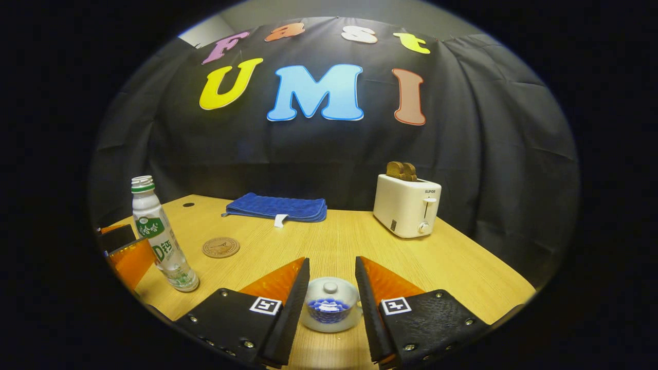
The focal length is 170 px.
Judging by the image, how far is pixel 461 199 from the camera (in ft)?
1.726

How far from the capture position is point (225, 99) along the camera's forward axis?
534 millimetres

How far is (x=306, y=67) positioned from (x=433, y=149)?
2.245 ft

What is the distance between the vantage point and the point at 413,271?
0.248 meters

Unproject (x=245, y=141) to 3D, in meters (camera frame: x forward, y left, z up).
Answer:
(0.586, 0.349, 0.222)

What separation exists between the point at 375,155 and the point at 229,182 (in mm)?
630

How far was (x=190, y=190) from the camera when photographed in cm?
62.6

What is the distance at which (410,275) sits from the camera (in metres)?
0.236

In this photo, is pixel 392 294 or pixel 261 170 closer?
pixel 392 294

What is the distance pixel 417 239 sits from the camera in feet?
1.256

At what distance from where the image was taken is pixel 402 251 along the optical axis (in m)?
0.328

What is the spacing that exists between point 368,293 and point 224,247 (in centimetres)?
32.7

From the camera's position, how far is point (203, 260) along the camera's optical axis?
21.9 centimetres

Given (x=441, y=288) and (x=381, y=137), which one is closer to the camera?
(x=441, y=288)

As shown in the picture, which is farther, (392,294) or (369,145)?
(369,145)

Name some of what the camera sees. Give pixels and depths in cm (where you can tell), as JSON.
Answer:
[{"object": "small white teapot", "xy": [329, 303], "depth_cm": 11.7}, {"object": "table", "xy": [462, 266]}, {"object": "folded blue towel", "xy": [277, 207], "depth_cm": 54.6}, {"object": "white toaster", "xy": [406, 205], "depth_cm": 37.9}, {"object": "round brown coaster", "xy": [221, 246], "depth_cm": 27.9}]

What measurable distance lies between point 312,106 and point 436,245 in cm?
65.7

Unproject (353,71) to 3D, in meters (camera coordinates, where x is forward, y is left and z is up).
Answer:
(0.518, -0.094, 0.559)
